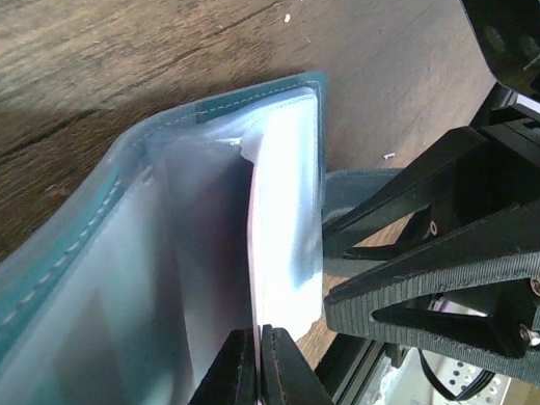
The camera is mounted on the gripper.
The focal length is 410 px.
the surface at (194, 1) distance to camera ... 93 mm
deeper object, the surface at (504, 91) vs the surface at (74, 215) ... the surface at (504, 91)
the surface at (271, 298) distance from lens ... 136 mm
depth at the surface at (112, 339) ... 93 mm
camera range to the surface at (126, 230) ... 90 mm
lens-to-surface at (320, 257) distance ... 153 mm
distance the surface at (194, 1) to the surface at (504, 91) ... 423 mm
